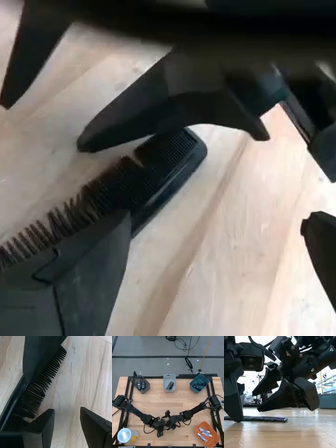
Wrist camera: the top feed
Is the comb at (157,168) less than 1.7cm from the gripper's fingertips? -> No
